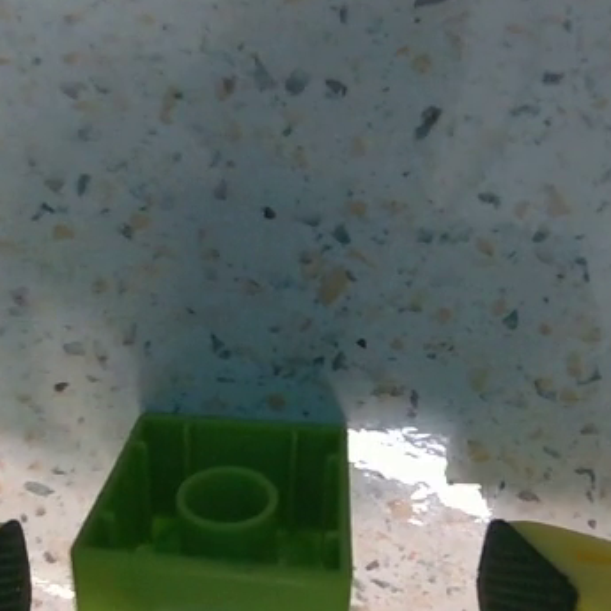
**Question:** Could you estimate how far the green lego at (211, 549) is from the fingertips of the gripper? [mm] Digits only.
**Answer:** 11

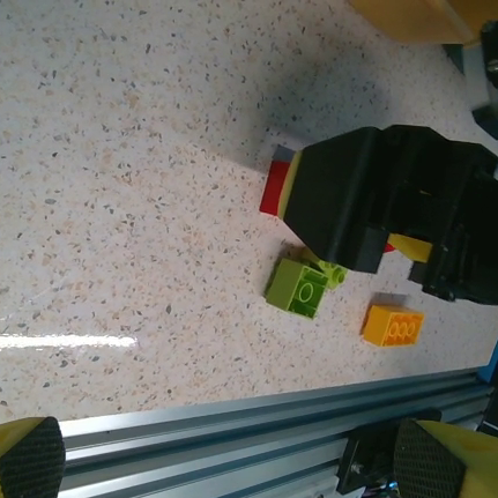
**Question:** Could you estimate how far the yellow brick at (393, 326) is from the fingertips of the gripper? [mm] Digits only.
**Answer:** 332

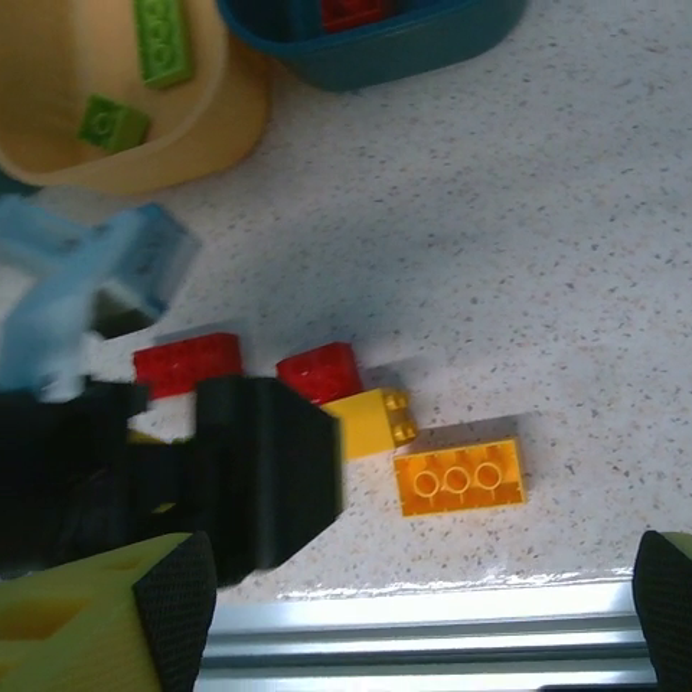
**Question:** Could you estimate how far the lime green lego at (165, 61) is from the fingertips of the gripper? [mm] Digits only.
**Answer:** 371

